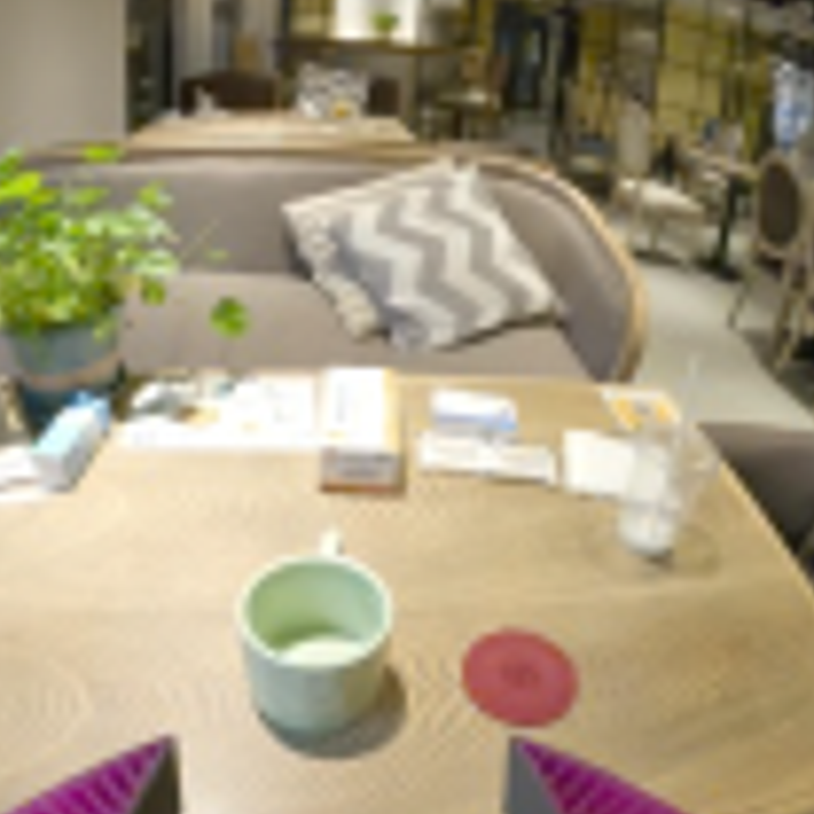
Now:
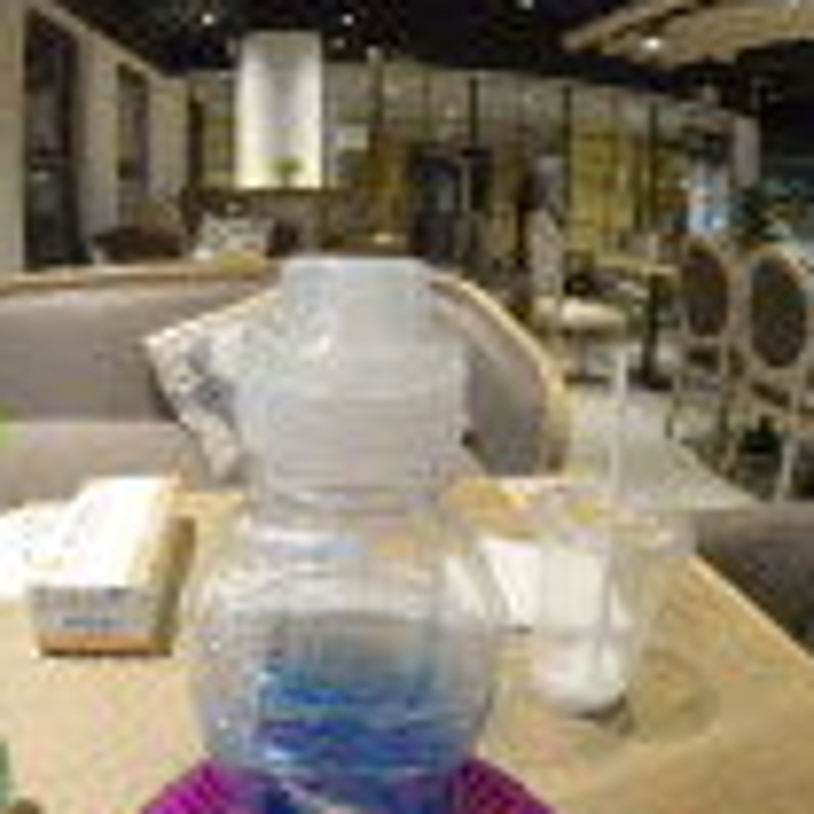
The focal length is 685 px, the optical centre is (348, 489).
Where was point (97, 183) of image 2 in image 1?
[194, 27]
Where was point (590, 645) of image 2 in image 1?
[653, 515]
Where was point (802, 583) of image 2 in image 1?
[807, 497]
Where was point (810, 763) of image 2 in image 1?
[770, 612]
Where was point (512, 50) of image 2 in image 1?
out of view
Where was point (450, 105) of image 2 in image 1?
out of view
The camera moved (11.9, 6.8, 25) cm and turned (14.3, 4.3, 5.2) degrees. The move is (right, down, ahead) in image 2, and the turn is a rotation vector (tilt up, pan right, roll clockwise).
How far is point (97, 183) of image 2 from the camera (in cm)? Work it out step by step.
Same point in image 1: (194, 27)
Lens distortion: too large to triangulate
Depth ≈ 433.8 cm
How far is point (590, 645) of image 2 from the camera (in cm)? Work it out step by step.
Same point in image 1: (653, 515)
Lens distortion: too large to triangulate
Depth ≈ 32.7 cm
